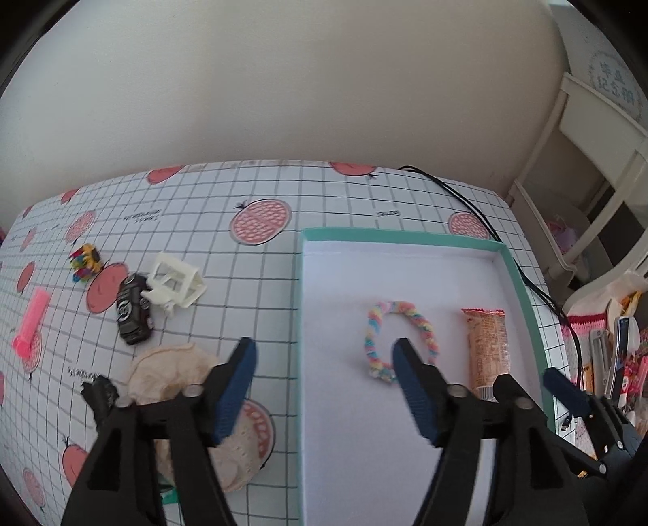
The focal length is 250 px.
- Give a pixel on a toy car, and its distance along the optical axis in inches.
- (133, 310), 6.5 inches
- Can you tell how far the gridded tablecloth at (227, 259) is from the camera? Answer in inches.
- Along the camera's viewing axis, the gridded tablecloth at (227, 259) is 8.9 inches out.
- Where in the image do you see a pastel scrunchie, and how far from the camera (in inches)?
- (372, 329), 7.4 inches
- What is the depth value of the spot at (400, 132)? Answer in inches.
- The distance between the camera and the spot at (400, 132) comes out to 12.8 inches.
